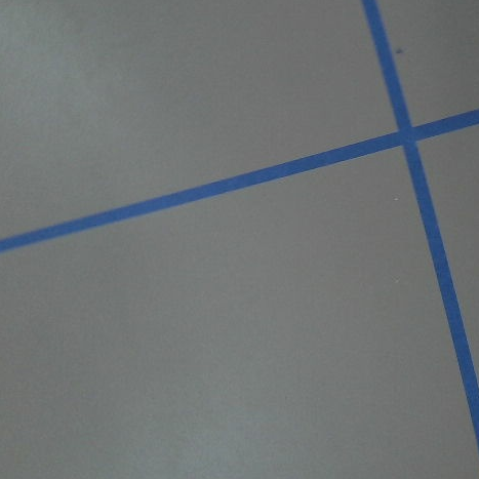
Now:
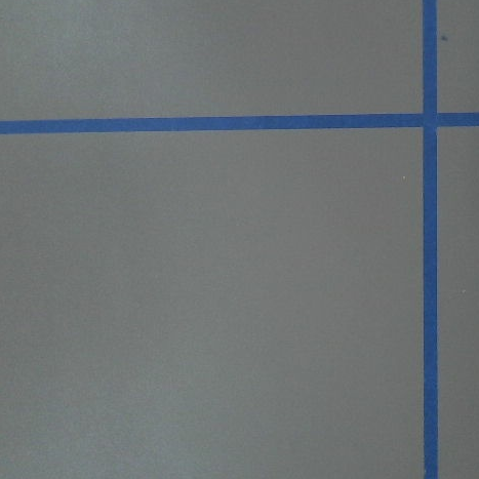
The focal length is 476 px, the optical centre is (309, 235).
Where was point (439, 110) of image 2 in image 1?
[414, 123]
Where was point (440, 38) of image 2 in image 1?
[395, 52]
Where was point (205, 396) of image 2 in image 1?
[258, 455]
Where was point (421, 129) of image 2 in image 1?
[401, 147]
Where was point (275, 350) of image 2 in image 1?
[313, 396]
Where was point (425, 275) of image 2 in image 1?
[441, 289]
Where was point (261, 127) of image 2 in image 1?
[244, 185]
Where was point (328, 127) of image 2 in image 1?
[309, 168]
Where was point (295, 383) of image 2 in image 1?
[341, 423]
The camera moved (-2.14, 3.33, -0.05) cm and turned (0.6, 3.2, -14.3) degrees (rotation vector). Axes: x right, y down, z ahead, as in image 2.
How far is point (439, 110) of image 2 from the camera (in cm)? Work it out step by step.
Match in image 1: (414, 123)
Lens distortion: small
With the camera's turn undone = (414, 123) rotated by (-0.6, -3.2, 14.3) degrees = (410, 155)
Disparity in y = 155 - 110 = 45 px
Pixels from centre = 155 - 235 = -80 px
Depth = (focal length × move down - pixels from centre × move ahead) / disparity = (476 × 3.33 - (-80) × (-0.05)) / 45 = (1585.08 - 4) / 45 = 1581.08 / 45 = 35.1 cm
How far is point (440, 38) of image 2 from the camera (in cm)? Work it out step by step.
Match in image 1: (395, 52)
Lens distortion: small
With the camera's turn undone = (395, 52) rotated by (-0.6, -3.2, 14.3) degrees = (409, 83)
Disparity in y = 83 - 38 = 45 px
Pixels from centre = 83 - 235 = -152 px
Depth = (focal length × move down - pixels from centre × move ahead) / disparity = (476 × 3.33 - (-152) × (-0.05)) / 45 = (1585.08 - 7.6) / 45 = 1577.48 / 45 = 35.1 cm
